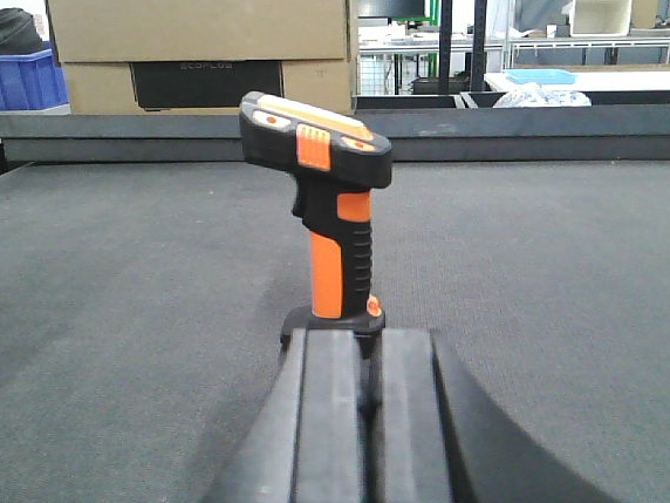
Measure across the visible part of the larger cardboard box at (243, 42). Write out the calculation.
True span ≈ 49.4 cm
Edge pixels: (56, 46), (357, 41)
Span in pixels = sqrt((357 - 56)^2 + (46 - 41)^2) = 301 px
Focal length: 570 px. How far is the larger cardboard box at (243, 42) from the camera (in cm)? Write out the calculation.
Distance = focal length * true span / span in pixels = 570 * 49.4 / 301 = 93.5 cm
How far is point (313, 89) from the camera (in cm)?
98.1
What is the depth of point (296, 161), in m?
0.364
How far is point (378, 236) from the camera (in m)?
0.647
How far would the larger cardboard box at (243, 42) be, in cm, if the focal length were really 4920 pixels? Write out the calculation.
Distance = focal length * true span / span in pixels = 4920 * 49.4 / 301 = 807.5 cm
